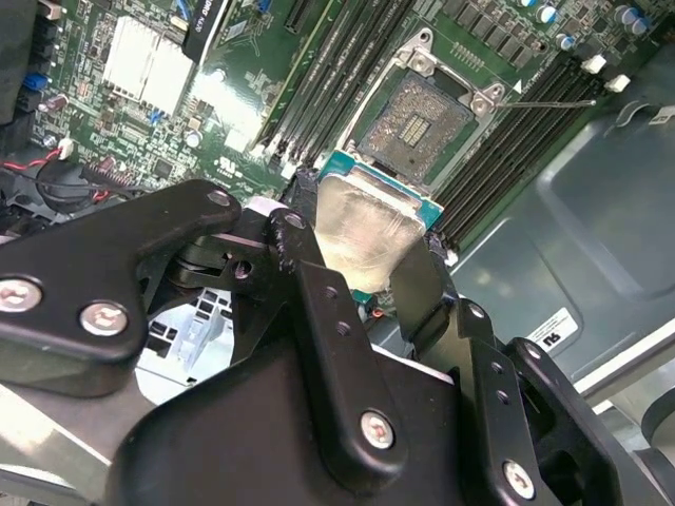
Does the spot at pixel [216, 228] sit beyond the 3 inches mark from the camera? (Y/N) Y.
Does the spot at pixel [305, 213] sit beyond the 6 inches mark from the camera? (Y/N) N.
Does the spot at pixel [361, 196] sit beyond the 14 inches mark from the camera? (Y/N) N.
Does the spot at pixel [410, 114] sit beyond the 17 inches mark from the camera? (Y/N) N.
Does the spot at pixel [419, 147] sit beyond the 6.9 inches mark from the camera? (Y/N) Y.
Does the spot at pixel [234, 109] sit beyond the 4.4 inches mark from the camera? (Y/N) Y.
